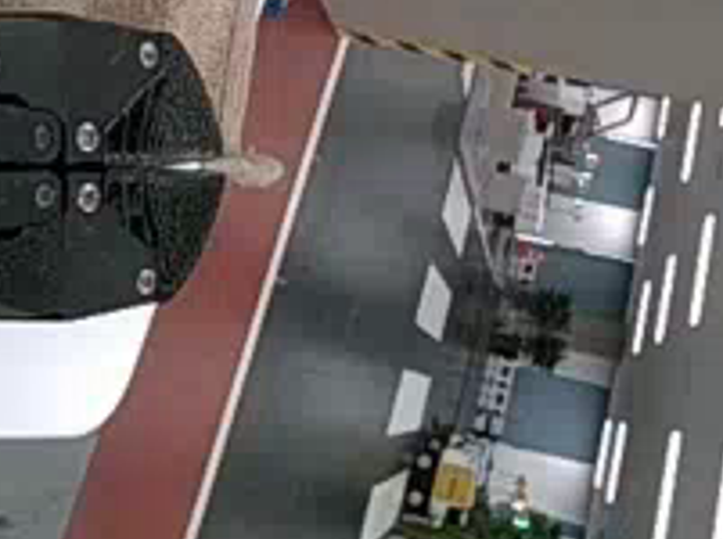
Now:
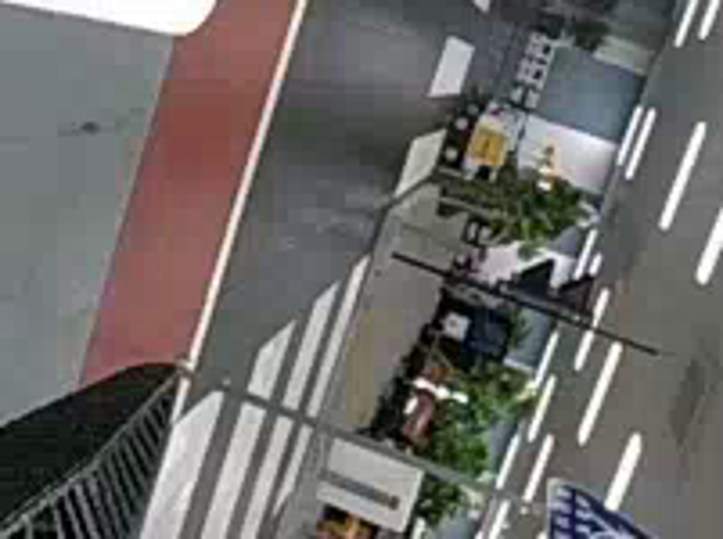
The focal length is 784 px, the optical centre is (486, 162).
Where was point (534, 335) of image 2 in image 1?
out of view
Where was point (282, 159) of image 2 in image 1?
[225, 533]
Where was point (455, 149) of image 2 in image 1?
[419, 492]
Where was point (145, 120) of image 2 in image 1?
[67, 505]
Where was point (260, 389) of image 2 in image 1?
out of view
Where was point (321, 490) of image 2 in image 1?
out of view
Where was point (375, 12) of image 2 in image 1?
[325, 354]
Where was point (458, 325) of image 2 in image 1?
out of view
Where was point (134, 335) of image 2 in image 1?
out of view
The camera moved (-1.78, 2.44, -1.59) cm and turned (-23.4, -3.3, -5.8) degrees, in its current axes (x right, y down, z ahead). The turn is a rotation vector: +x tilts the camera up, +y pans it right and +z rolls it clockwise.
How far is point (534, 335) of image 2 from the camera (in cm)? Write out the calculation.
Match in image 1: out of view, so can't triangulate
Depth by eye ≈ 1476.1 cm
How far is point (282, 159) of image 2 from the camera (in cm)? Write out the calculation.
Match in image 1: (225, 533)
Lens distortion: small
Without the rotation = (225, 533) rotated by (23.4, 3.3, 5.8) degrees = (279, 163)
Disparity in y = 163 − 159 = 4 px, too small to triangulate
Depth by eye ≈ 351.0 cm
